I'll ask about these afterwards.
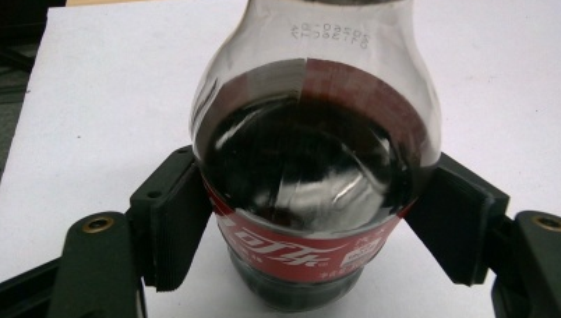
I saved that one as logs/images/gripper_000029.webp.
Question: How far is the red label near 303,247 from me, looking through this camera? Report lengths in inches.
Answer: 2.9

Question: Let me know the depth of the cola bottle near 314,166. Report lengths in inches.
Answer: 2.8

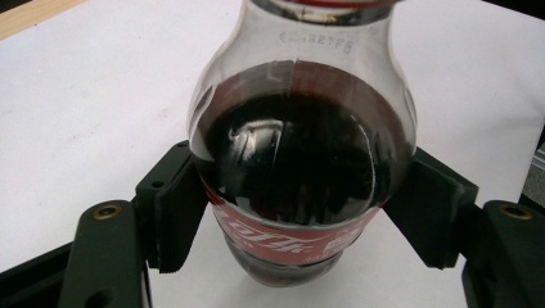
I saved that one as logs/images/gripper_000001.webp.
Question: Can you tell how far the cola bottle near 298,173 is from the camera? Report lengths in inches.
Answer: 2.7

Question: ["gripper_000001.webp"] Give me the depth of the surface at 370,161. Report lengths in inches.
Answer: 2.8

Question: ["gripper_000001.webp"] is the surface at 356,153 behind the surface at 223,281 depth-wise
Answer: no

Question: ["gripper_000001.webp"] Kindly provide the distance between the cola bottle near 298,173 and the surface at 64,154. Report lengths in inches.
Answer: 9.4

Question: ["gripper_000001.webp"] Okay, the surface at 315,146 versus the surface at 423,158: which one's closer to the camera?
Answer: surface at 315,146

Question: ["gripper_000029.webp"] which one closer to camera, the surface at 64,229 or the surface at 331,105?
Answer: surface at 331,105

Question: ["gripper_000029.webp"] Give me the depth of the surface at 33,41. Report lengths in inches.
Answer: 46.0

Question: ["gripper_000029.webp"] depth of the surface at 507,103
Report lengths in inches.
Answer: 9.2

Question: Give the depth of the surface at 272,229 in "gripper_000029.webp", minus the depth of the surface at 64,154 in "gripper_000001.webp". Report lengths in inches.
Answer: -6.1

